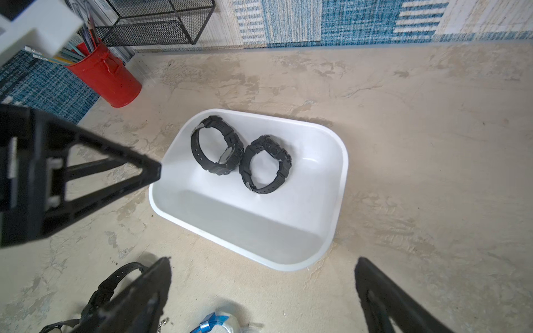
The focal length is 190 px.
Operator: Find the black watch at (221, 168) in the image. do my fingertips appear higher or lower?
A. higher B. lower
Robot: B. lower
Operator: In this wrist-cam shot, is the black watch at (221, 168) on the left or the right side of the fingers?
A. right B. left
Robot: B. left
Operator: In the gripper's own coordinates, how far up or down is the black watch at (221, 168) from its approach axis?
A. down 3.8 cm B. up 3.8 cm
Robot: A. down 3.8 cm
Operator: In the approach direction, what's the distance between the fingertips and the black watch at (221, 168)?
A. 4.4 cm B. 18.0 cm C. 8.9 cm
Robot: B. 18.0 cm
